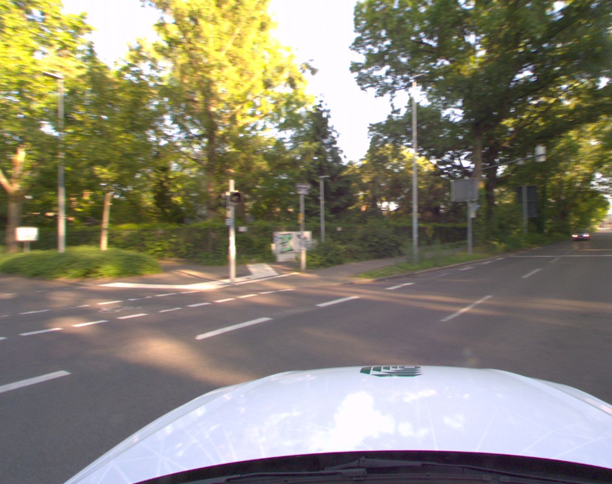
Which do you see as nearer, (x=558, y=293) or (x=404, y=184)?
(x=558, y=293)

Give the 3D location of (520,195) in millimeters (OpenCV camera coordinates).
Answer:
(21188, -4495, 32844)

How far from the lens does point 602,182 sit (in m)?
54.6

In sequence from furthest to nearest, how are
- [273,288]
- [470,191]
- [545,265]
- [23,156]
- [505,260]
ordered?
[23,156]
[470,191]
[505,260]
[545,265]
[273,288]

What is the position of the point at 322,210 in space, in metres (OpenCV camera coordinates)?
(1.14, -1.82, 21.75)

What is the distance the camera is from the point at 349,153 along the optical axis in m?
27.1

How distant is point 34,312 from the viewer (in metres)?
9.68

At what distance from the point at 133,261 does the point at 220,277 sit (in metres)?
3.83

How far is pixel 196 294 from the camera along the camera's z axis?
37.8ft

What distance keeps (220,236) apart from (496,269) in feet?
44.6

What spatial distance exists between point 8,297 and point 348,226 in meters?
16.4

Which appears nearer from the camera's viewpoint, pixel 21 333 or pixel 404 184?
pixel 21 333

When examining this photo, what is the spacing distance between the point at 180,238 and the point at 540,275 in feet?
57.2

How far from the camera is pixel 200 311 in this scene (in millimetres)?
8648

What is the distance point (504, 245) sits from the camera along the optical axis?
75.5ft

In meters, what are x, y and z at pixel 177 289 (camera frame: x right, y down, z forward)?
(-3.83, 1.44, 12.89)

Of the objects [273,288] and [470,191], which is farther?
[470,191]

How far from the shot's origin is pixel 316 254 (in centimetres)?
1617

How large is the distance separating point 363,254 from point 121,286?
982 cm

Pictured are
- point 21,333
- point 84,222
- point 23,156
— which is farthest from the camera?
point 84,222

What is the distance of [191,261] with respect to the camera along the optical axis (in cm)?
2043

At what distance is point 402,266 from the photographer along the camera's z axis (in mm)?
15462

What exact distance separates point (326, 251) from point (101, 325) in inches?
382
